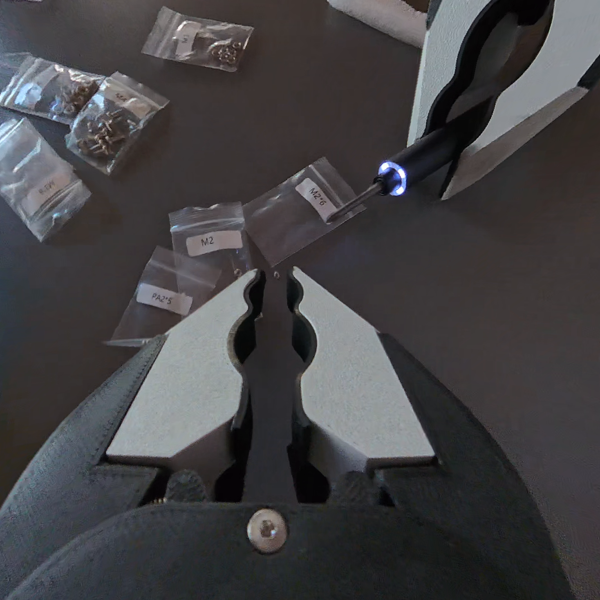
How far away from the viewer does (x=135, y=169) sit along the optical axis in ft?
0.62

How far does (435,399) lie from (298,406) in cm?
3.1

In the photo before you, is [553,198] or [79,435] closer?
[79,435]

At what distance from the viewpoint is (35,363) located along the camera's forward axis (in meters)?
0.16

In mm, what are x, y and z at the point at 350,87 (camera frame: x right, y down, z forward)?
(29, -132, 208)

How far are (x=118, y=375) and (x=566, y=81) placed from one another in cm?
18.1

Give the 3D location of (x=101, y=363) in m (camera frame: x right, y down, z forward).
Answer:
(-0.102, 0.033, 0.159)

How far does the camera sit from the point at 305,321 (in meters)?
0.10

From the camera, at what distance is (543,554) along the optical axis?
0.05m

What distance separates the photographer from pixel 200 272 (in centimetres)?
17.1

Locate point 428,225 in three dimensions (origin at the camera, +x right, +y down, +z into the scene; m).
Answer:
(0.068, -0.040, 0.184)

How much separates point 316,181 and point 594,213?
0.487 feet

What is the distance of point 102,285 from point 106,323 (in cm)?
2.2

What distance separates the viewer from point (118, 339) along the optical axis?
0.16 meters

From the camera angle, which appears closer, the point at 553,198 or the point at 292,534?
the point at 292,534

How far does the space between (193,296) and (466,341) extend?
0.14m

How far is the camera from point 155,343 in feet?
0.29

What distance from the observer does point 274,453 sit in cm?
15.2

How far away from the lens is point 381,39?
0.22 m

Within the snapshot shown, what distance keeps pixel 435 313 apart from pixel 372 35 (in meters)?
0.19
